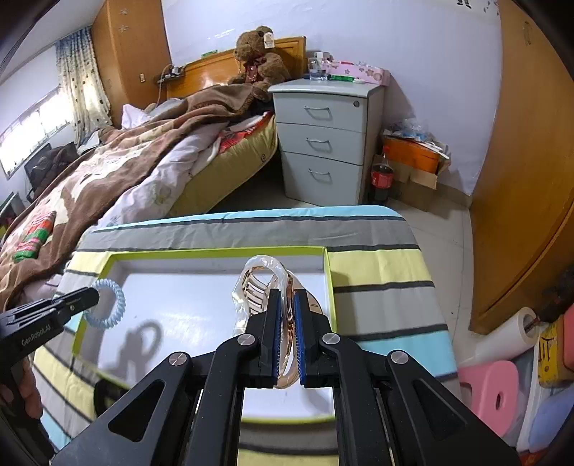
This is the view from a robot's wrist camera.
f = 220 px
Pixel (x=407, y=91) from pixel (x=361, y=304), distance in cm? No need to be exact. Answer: 115 centimetres
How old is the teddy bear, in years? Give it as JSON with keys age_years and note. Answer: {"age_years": null, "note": "can't tell the bear's age from a photo"}
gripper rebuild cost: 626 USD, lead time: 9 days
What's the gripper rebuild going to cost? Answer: 626 USD
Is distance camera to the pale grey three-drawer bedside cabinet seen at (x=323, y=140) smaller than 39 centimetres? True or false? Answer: false
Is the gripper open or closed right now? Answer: The two black fingers look nearly closed, with just a narrow gap between the tips.
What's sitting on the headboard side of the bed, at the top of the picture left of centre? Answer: It's a brown teddy bear.
